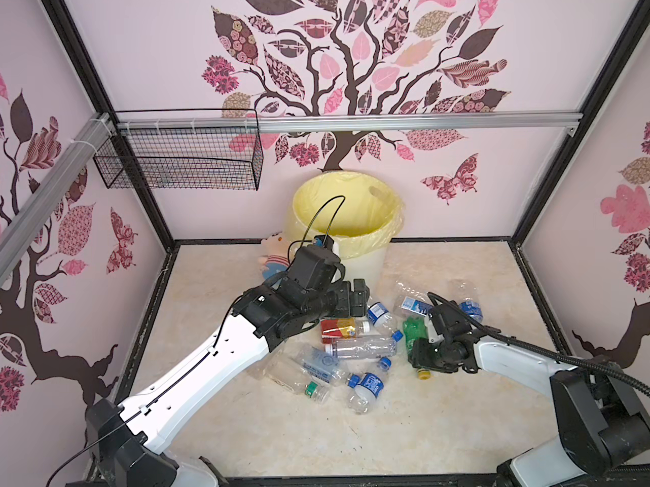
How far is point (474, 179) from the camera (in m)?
1.130
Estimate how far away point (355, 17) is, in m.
0.781
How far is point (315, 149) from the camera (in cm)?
103.4
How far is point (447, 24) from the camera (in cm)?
79.6
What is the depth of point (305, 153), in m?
1.040
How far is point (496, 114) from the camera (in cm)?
94.7
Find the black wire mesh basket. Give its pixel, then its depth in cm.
(219, 157), 81.0 cm
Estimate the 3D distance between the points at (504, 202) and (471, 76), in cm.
46.7
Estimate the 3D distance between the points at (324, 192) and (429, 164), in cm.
32.7
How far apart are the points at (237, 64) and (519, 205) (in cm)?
95.6
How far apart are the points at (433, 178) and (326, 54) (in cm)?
48.1
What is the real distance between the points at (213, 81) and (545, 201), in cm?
99.9
